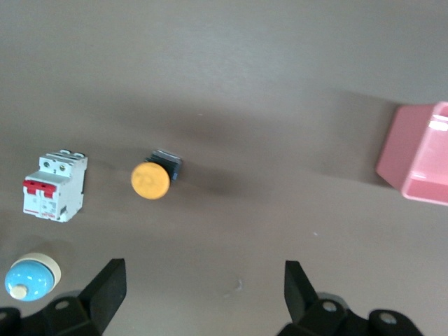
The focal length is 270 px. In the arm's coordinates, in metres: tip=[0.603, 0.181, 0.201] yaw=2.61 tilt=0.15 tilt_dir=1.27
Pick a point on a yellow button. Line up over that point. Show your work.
Yellow button: at (150, 180)
Spot straight below the gripper: (210, 174)
Offset right in the picture ~ -0.060 m
Offset up in the picture ~ 0.018 m, ignoring height (the point only appears below the landing spot because of the viewpoint)
Picture right, in the arm's axes = (cos(yaw), sin(yaw)) = (cos(2.61), sin(2.61)) = (-0.862, 0.507)
Picture up, in the arm's axes = (-sin(yaw), cos(yaw)) = (-0.507, -0.862)
Move = offset right * picture right + offset up * picture up = -0.060 * (-0.862, 0.507) + 0.018 * (-0.507, -0.862) = (0.043, -0.046) m
New position = tip + move = (0.603, 0.181) + (0.043, -0.046) = (0.646, 0.135) m
Distance to move = sqrt(0.043**2 + (-0.046)**2) = 0.063 m
Lined up before moving (within 0.02 m)? 0.063 >= 0.02, so no
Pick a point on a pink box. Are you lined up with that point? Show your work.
Pink box: at (413, 164)
Spot straight below the gripper: (210, 174)
Offset right in the picture ~ 0.227 m
Offset up in the picture ~ 0.024 m
Picture right, in the arm's axes = (cos(yaw), sin(yaw)) = (cos(2.61), sin(2.61)) = (-0.862, 0.507)
Picture up, in the arm's axes = (-sin(yaw), cos(yaw)) = (-0.507, -0.862)
Move = offset right * picture right + offset up * picture up = 0.227 * (-0.862, 0.507) + 0.024 * (-0.507, -0.862) = (-0.208, 0.094) m
New position = tip + move = (0.603, 0.181) + (-0.208, 0.094) = (0.395, 0.275) m
Distance to move = sqrt((-0.208)**2 + 0.094**2) = 0.228 m
Lined up (within 0.02 m)? 0.228 >= 0.02, so no
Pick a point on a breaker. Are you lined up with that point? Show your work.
Breaker: at (53, 192)
Spot straight below the gripper: (210, 174)
Offset right in the picture ~ -0.168 m
Offset up in the picture ~ 0.002 m
Picture right, in the arm's axes = (cos(yaw), sin(yaw)) = (cos(2.61), sin(2.61)) = (-0.862, 0.507)
Picture up, in the arm's axes = (-sin(yaw), cos(yaw)) = (-0.507, -0.862)
Move = offset right * picture right + offset up * picture up = -0.168 * (-0.862, 0.507) + 0.002 * (-0.507, -0.862) = (0.144, -0.087) m
New position = tip + move = (0.603, 0.181) + (0.144, -0.087) = (0.747, 0.094) m
Distance to move = sqrt(0.144**2 + (-0.087)**2) = 0.168 m
Lined up (within 0.02 m)? 0.168 >= 0.02, so no
